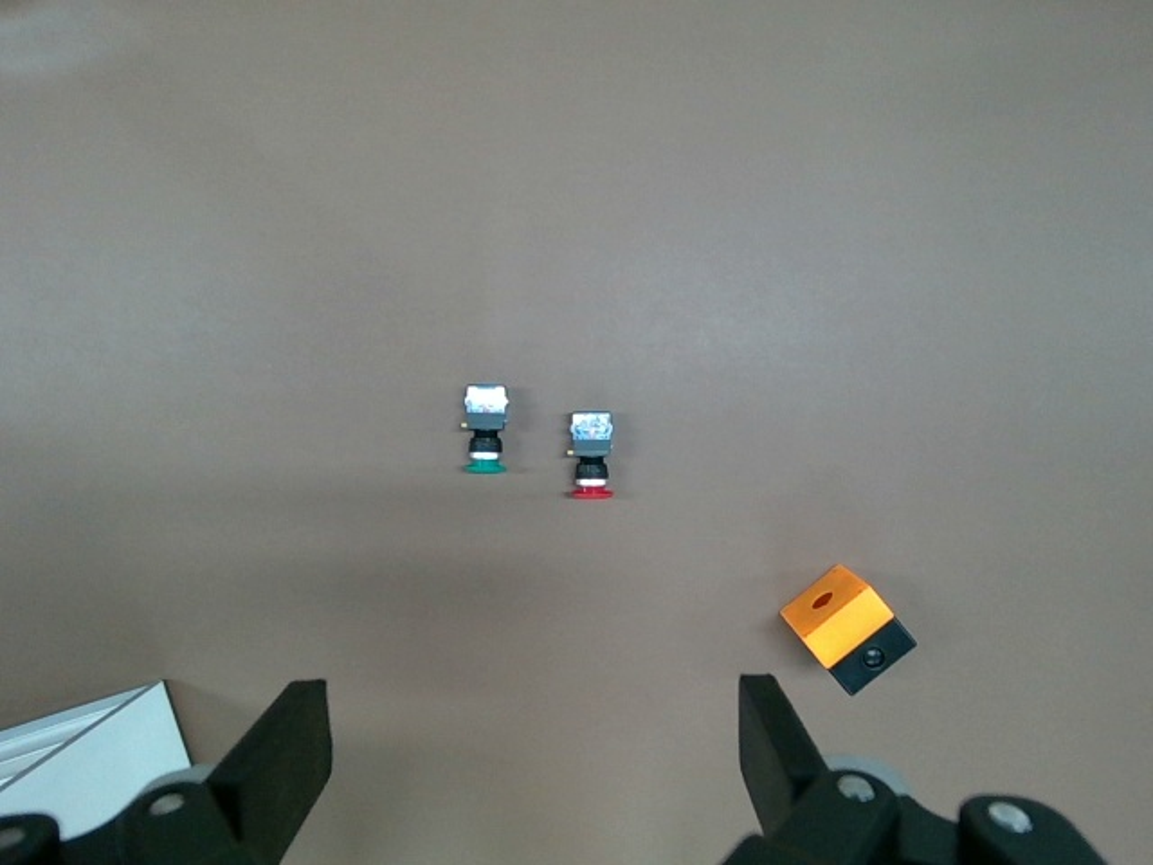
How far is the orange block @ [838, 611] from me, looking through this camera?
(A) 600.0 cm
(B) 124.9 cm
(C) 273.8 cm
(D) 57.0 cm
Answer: (D) 57.0 cm
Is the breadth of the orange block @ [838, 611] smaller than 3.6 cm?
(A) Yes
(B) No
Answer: (B) No
